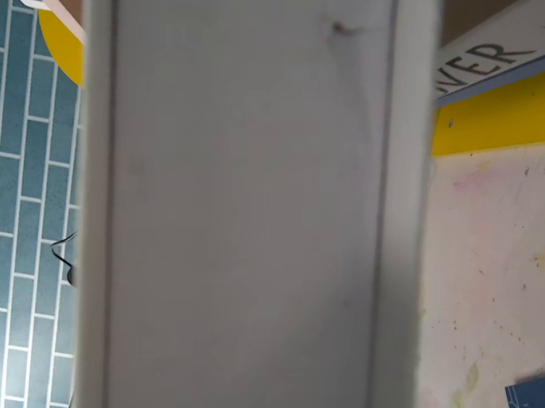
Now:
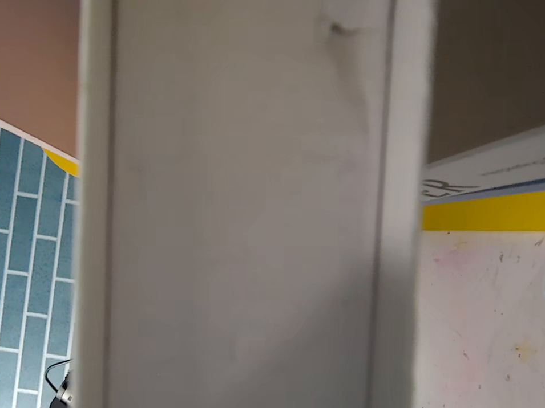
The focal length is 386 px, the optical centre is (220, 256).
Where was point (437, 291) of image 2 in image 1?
[455, 214]
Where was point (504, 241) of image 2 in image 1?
[530, 155]
